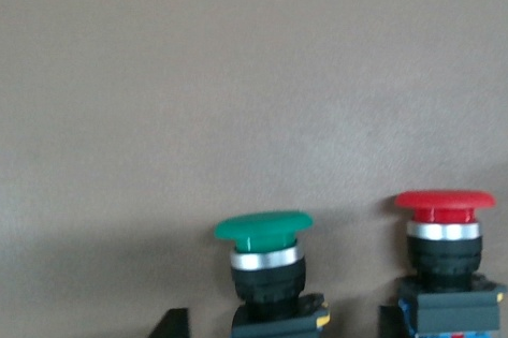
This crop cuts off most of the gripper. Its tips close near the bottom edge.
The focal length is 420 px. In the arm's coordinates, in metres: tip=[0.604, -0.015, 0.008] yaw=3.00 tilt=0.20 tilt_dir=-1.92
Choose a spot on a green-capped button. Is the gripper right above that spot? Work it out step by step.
Green-capped button: at (259, 233)
Going straight down, the gripper lands at: (283, 322)
Error right in the image ≈ -0.008 m
Error up in the image ≈ 0.036 m
Image right, in the arm's axes = (cos(yaw), sin(yaw)) = (cos(3.00), sin(3.00)) = (-0.990, 0.141)
Image up, in the arm's axes = (-sin(yaw), cos(yaw)) = (-0.141, -0.990)
Move = error right × image right + error up × image up = -0.008 × (-0.990, 0.141) + 0.036 × (-0.141, -0.990) = (0.003, -0.037) m
New position = tip + move = (0.604, -0.015) + (0.003, -0.037) = (0.607, -0.052) m
Length of the move = √(0.003² + (-0.037)²) = 0.037 m
Lined up (within 0.02 m)? 0.037 ≥ 0.02, so no
